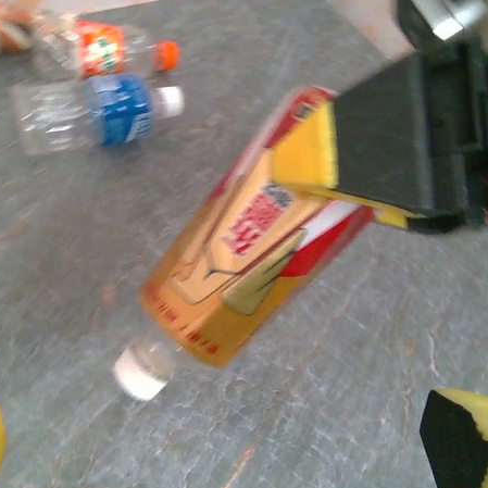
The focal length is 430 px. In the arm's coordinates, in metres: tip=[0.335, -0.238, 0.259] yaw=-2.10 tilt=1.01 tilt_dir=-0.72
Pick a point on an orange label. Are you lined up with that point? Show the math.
Orange label: at (100, 39)
Going straight down, the gripper lands at: (115, 475)
Offset right in the image ≈ -0.061 m
Offset up in the image ≈ 0.389 m
Image right, in the arm's axes = (cos(yaw), sin(yaw)) = (cos(-2.10), sin(-2.10)) = (-0.505, -0.863)
Image up, in the arm's axes = (-sin(yaw), cos(yaw)) = (0.863, -0.505)
Move = offset right × image right + offset up × image up = -0.061 × (-0.505, -0.863) + 0.389 × (0.863, -0.505) = (0.367, -0.144) m
Goal = tip + move = (0.335, -0.238) + (0.367, -0.144) = (0.702, -0.382) m
Distance to move = √(0.367² + (-0.144)²) = 0.394 m
Lined up (within 0.02 m)? 0.394 ≥ 0.02, so no
